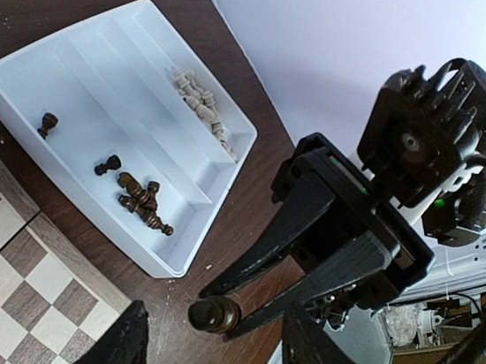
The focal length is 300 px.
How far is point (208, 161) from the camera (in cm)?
41.5
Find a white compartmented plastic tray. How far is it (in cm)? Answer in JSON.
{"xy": [110, 49], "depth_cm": 34.7}
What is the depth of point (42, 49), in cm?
26.0
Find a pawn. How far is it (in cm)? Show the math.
Pixel: (113, 163)
Edge pixels: (94, 172), (119, 160)
Apparent size = sqrt((119 - 94)^2 + (172 - 160)^2) = 28 px
Physical size ≈ 2.8 cm
Depth = focal length * physical size / apparent size = 300 * 2.8 / 28 = 30.0 cm
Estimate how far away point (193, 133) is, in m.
0.400
